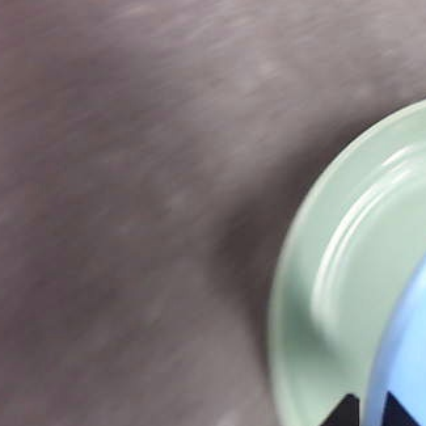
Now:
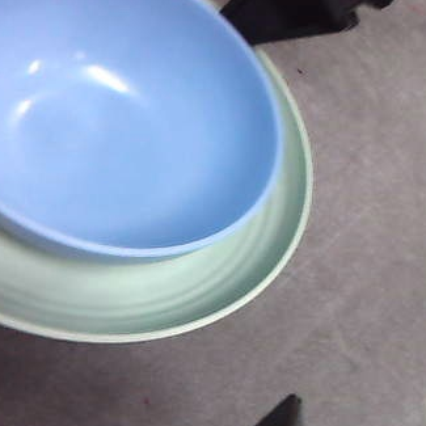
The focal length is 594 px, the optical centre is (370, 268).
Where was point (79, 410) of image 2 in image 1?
out of view
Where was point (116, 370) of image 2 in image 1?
out of view
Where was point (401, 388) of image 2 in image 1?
out of view
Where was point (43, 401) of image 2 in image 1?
out of view
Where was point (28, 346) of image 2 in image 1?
out of view
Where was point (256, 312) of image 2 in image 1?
out of view
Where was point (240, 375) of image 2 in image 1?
out of view
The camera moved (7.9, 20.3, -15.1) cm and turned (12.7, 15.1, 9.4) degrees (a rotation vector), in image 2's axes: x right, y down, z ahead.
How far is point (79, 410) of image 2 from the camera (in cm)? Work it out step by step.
Same point in image 1: out of view, so can't triangulate
Depth ≈ 27.8 cm
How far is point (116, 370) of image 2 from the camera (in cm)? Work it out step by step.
Same point in image 1: out of view, so can't triangulate
Depth ≈ 29.3 cm
